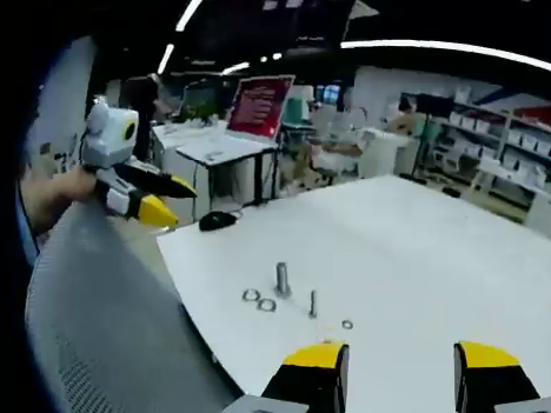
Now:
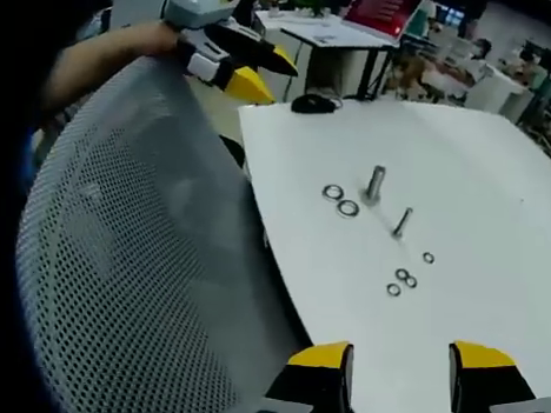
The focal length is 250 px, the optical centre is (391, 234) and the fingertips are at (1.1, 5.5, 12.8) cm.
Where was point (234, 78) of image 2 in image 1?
[143, 206]
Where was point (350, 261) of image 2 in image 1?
[281, 349]
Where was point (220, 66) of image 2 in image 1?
[130, 198]
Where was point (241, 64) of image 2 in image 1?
[147, 193]
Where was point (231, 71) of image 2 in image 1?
[139, 201]
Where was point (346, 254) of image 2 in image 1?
[276, 344]
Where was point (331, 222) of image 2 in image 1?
[256, 320]
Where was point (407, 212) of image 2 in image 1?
[313, 294]
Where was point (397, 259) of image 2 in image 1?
[320, 335]
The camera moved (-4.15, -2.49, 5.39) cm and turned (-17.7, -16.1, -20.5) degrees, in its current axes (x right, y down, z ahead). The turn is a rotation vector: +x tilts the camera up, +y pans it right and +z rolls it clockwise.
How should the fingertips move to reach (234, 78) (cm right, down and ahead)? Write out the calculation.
In image 1: (143, 206)
Lens distortion: too large to triangulate
Estimated depth ≈ 15.9 cm
Right of the camera ≈ -14.2 cm
Down from the camera ≈ -14.2 cm
Offset = (right, down, depth) - fingertips = (-14.2, -14.2, 15.9) - (1.1, 5.5, 12.8) = (-15.3, -19.7, 3.1) cm
Would closing now pinch that exact spot? no
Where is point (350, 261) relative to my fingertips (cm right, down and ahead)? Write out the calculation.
In image 1: (281, 349)
Lens distortion: too large to triangulate
Estimated depth ≈ 33.3 cm
Right of the camera ≈ -5.6 cm
Down from the camera ≈ 3.7 cm
Offset = (right, down, depth) - fingertips = (-5.6, 3.7, 33.3) - (1.1, 5.5, 12.8) = (-6.7, -1.8, 20.5) cm
Would closing now pinch that exact spot? no
